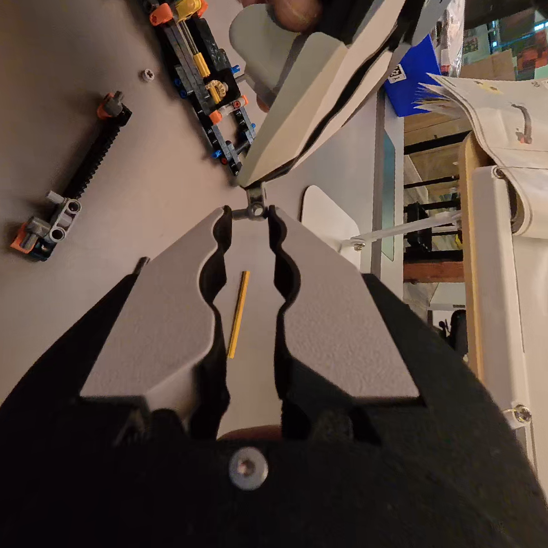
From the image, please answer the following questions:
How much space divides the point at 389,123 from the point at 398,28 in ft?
1.93

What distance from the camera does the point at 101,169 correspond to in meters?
0.18

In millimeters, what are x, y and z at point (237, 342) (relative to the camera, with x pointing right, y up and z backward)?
(-32, -54, -276)

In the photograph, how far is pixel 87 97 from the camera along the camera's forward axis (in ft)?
0.57

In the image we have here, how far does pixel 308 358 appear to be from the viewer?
0.241 feet

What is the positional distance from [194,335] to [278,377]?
0.095 feet

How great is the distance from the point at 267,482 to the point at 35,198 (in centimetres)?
17.0

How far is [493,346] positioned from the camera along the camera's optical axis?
272mm

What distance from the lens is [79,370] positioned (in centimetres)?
6.7

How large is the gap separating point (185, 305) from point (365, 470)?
0.05m

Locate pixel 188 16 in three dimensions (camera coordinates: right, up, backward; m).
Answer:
(-0.064, 0.190, -0.219)

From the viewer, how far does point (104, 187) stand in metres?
0.18

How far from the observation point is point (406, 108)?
698 millimetres

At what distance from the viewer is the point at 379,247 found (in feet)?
1.92

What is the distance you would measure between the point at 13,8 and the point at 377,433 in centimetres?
23.2

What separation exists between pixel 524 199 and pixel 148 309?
0.31 metres

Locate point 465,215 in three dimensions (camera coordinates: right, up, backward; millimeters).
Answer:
(172, 56, -308)

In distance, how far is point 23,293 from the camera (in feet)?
0.50
